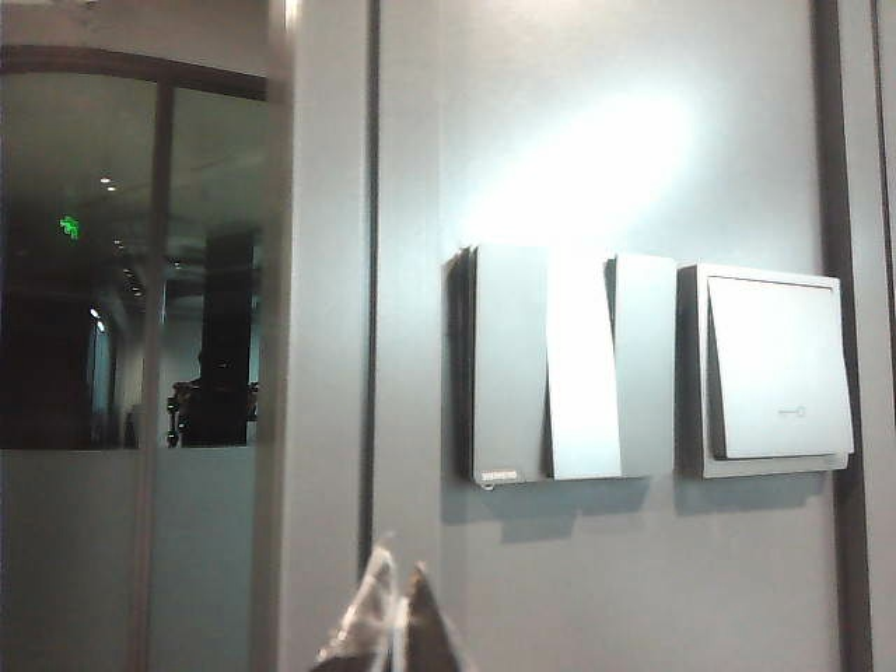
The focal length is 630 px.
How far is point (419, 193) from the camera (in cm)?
21.8
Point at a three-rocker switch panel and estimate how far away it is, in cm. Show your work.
Pixel: (574, 367)
Edges: (568, 251), (568, 479)
Span in pixels = 479 - 251 = 228 px
Physical span: about 8.5 cm
Depth = focal length * physical span / span in pixels = 630 * 8.5 / 228 = 23.5 cm
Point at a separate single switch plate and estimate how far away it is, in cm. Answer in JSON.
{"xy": [770, 370], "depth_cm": 27.4}
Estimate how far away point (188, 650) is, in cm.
221.7
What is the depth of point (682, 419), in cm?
26.0
